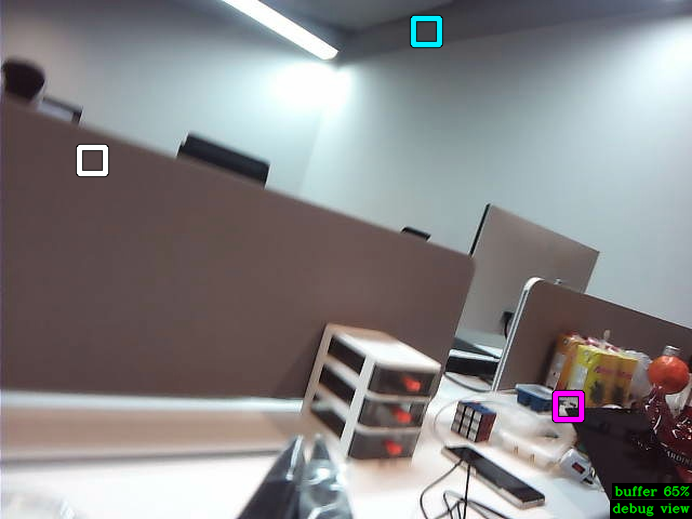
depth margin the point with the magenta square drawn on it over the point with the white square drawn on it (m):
0.498
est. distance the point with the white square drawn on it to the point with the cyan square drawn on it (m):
4.151
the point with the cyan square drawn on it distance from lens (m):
4.191
